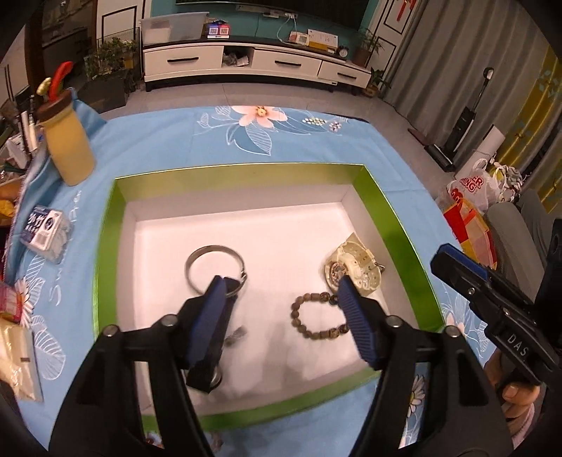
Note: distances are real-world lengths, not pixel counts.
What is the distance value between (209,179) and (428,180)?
5.403 ft

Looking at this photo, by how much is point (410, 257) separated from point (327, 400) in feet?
0.503

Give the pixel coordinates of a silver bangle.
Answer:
[214,269]

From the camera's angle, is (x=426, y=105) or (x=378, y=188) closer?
(x=378, y=188)

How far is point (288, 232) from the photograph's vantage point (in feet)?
0.820

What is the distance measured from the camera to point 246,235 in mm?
236

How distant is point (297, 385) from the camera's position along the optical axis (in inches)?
6.18

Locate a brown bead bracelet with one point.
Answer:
(313, 322)

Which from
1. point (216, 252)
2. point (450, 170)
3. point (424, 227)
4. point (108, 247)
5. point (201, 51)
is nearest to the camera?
point (108, 247)

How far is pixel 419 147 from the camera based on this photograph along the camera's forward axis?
163.0cm

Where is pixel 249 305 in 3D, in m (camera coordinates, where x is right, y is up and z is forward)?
(-0.030, -0.079, 0.195)

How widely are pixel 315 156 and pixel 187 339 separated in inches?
13.29

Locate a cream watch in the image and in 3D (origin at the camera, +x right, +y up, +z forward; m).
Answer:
(353,269), at (0.068, -0.044, 0.193)

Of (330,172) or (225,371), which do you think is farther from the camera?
(330,172)

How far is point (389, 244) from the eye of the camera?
216 millimetres

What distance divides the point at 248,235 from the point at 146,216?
119 mm

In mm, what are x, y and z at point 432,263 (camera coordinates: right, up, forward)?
(108, -29, 124)

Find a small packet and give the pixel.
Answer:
(46,229)

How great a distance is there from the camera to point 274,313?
195mm

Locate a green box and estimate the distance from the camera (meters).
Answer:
(105, 246), 0.130 meters

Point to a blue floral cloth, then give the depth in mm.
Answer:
[158, 141], 294 mm

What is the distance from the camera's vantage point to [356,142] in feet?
1.365

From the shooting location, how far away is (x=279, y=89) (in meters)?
1.560
